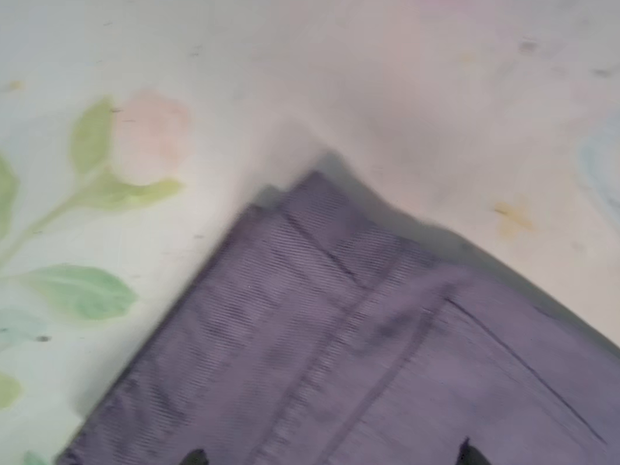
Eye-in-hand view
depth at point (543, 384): 20.6 centimeters
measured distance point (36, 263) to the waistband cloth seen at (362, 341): 16.8 centimeters
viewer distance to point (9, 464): 20.9 centimeters
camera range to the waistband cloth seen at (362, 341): 20.4 centimeters
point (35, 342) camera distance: 20.7 centimeters
